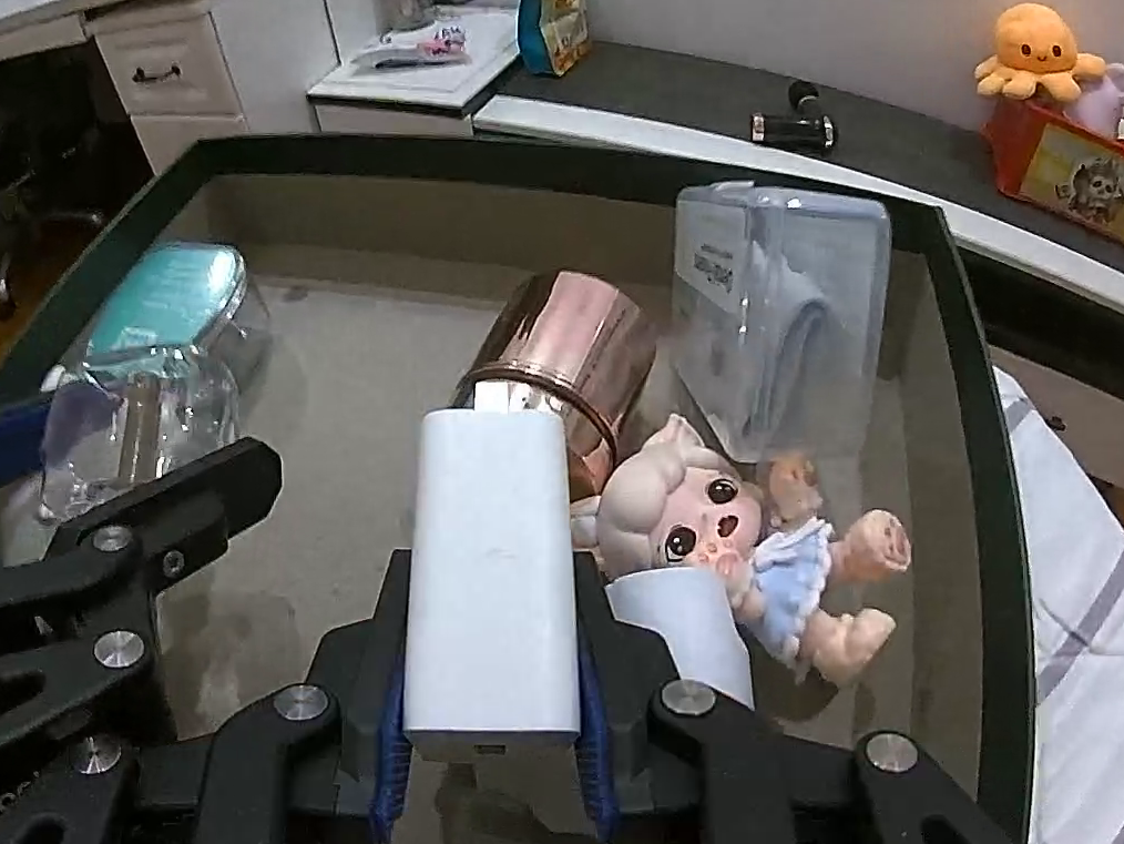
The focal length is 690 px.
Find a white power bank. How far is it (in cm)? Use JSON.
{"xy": [490, 677], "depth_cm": 7.9}
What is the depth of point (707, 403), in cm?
16.0
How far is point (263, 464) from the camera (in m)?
0.135
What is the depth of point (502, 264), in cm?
25.1
